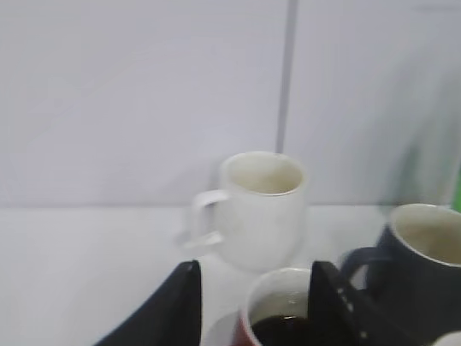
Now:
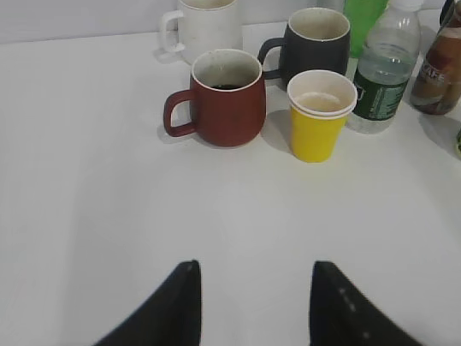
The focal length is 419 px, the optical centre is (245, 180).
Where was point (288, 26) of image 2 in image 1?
[390, 231]
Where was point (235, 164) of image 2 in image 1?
out of view
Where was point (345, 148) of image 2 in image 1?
out of view
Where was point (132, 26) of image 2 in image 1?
[152, 198]
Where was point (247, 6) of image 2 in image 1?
[307, 182]
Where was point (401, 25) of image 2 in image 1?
out of view
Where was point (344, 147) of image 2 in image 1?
out of view
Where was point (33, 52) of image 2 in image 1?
[8, 226]
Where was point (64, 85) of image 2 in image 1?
[34, 286]
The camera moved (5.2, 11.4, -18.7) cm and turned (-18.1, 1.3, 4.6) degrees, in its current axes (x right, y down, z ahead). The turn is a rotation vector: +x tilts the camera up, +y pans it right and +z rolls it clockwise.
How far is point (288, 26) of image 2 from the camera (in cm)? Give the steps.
Same point in image 1: (390, 231)
Lens distortion: small
With the camera's turn undone = (390, 231) rotated by (18.1, -1.3, -4.6) degrees = (380, 86)
Shift in x = 380 - 288 = 92 px
Pixels from centre = 380 - 245 = 135 px
Depth = (focal length · move right - pixels from centre · move ahead) / shift = (419 · 5.2 - 135 · (-18.7)) / 92 = (2178.8 - (-2524.5)) / 92 = 4703.3 / 92 = 51.1 cm
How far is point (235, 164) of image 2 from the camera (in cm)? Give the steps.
Same point in image 1: out of view, so can't triangulate
Depth by eye ≈ 47.2 cm
